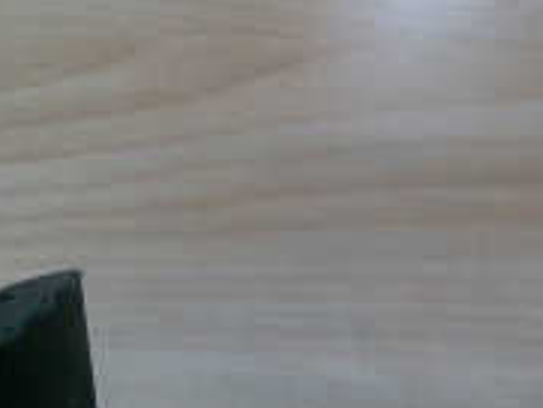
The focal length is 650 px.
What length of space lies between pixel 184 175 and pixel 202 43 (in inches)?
1.61

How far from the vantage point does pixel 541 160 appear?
0.467ft

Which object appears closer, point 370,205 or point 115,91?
point 370,205

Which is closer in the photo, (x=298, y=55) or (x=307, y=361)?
(x=307, y=361)

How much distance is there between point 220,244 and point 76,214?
3.3cm

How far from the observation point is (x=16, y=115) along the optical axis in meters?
0.163

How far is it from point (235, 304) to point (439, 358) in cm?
4.2

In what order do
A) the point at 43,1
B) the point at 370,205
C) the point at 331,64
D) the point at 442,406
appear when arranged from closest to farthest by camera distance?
the point at 442,406 < the point at 370,205 < the point at 331,64 < the point at 43,1

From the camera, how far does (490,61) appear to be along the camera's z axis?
159mm

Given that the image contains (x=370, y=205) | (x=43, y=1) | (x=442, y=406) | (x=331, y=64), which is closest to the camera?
(x=442, y=406)

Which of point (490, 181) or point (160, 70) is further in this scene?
point (160, 70)

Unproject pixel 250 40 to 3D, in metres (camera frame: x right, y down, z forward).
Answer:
(-0.005, -0.041, 0.171)

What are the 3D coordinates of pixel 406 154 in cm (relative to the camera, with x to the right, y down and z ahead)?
(3.1, -1.1, 14.7)

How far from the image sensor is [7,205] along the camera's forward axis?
149mm

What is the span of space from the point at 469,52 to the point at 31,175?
10.8 centimetres

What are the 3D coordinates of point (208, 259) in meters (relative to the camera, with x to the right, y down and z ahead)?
(-0.013, 0.012, 0.137)

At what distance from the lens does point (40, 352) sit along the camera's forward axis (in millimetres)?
78

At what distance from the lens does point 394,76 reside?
0.160m

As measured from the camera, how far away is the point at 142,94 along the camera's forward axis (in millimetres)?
163

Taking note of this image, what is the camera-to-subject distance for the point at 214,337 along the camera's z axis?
12.8cm

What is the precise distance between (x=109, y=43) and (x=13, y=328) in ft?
0.374

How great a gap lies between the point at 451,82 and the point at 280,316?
0.237 ft

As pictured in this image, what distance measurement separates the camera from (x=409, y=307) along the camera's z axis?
12.7cm
